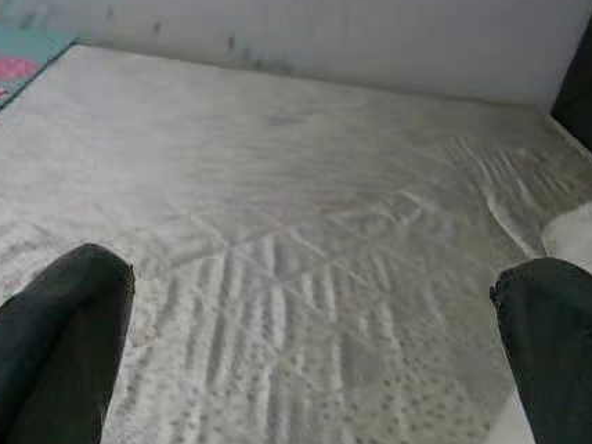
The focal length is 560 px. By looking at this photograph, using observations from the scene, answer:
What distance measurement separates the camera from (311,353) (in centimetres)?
65.1

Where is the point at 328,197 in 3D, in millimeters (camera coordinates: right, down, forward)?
(54, -41, 985)

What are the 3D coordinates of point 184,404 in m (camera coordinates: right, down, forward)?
(-0.114, 0.186, 0.558)

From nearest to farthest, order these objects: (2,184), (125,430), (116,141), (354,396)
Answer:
(125,430) → (354,396) → (2,184) → (116,141)

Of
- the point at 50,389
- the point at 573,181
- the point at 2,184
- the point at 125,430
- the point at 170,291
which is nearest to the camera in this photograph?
the point at 50,389

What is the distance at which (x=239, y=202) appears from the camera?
0.916 meters

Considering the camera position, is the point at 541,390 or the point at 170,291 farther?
the point at 170,291

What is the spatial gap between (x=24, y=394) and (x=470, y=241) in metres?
0.936

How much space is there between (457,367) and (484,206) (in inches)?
17.98

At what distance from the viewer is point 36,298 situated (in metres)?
0.074

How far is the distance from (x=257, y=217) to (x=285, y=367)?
31.6 centimetres

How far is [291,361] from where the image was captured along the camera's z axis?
0.632 meters

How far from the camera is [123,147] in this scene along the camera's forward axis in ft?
3.340

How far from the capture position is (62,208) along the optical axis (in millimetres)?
824

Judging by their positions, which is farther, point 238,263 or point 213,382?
point 238,263

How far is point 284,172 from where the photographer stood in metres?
1.035

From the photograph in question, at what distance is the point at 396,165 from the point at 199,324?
24.53 inches

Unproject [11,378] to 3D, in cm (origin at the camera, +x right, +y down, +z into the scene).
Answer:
(-3.1, 1.7, 5.9)

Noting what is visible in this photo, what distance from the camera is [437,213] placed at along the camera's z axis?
3.279 feet

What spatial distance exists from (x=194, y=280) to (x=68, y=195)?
0.909 feet

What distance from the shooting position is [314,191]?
99.1 cm

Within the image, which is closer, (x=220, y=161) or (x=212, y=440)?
(x=212, y=440)

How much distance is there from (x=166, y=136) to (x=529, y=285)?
1046mm
